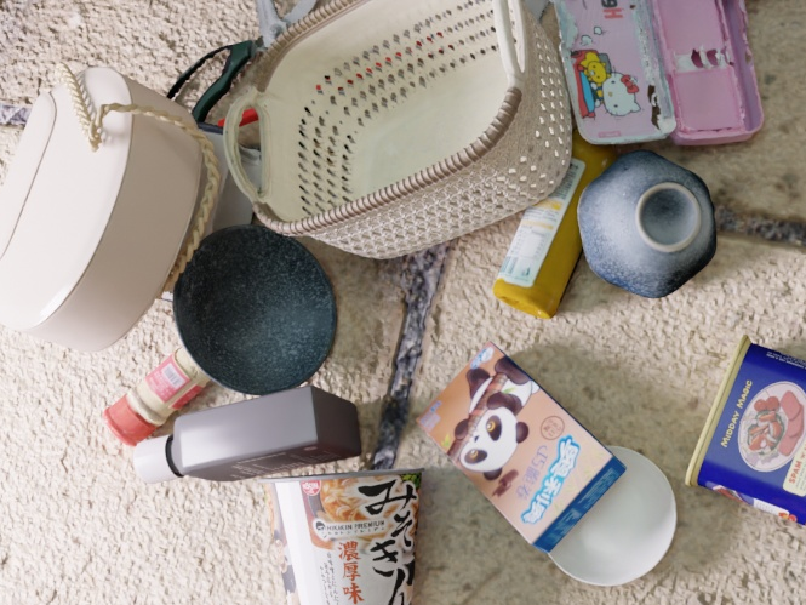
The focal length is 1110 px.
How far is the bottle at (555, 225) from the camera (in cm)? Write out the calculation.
Edges: (589, 142), (516, 310)
Real size ≈ 14.1 cm
Apparent size = √((589 − 516)² + (310 − 142)²) = 183 px
Distance from the camera = focal length × real size ÷ apparent size = 1110 × 14.1 ÷ 183 = 85.5 cm
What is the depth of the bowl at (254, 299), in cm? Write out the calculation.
Edges: (254, 225), (255, 396)
Real size ≈ 13.9 cm
Apparent size = √((255 − 254)² + (396 − 225)²) = 171 px
Distance from the camera = focal length × real size ÷ apparent size = 1110 × 13.9 ÷ 171 = 90.2 cm
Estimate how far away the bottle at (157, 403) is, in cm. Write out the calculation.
Edges: (113, 434), (196, 363)
Real size ≈ 9.1 cm
Apparent size = √((196 − 113)² + (434 − 363)²) = 109 px
Distance from the camera = focal length × real size ÷ apparent size = 1110 × 9.1 ÷ 109 = 92.7 cm
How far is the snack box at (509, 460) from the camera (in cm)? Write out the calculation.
Edges: (448, 384), (586, 512)
Real size ≈ 14.1 cm
Apparent size = √((586 − 448)² + (512 − 384)²) = 188 px
Distance from the camera = focal length × real size ÷ apparent size = 1110 × 14.1 ÷ 188 = 83.2 cm
